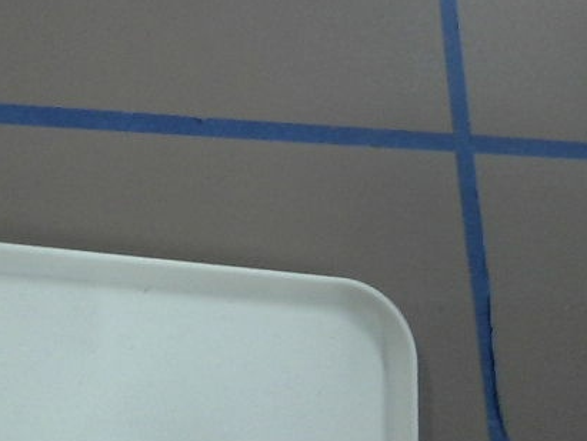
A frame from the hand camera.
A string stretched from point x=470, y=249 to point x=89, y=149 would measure 0.187 m.
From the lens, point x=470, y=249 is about 0.327 m away.
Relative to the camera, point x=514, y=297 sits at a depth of 0.325 m.
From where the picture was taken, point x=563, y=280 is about 0.332 m away.
